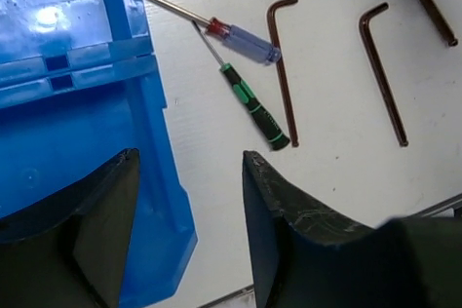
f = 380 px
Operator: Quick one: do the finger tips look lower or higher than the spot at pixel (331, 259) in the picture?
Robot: higher
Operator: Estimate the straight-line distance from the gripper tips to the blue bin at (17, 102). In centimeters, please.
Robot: 11.1
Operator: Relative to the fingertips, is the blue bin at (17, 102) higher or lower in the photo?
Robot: higher
